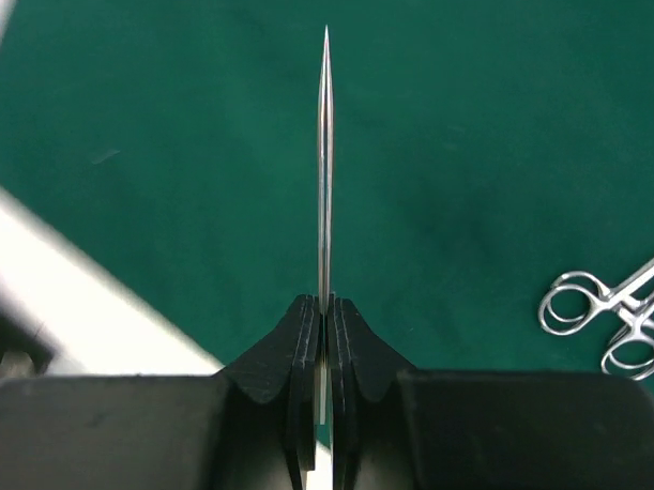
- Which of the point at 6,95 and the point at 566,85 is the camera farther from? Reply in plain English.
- The point at 6,95.
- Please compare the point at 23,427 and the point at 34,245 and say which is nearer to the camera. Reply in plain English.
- The point at 23,427.
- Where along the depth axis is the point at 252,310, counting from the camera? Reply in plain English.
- Close to 27.9 centimeters.
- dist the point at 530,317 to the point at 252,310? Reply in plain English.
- About 17.1 centimeters apart.
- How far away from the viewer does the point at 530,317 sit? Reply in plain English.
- Depth: 24.3 centimeters.
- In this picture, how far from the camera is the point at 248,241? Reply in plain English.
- About 26.7 centimeters from the camera.
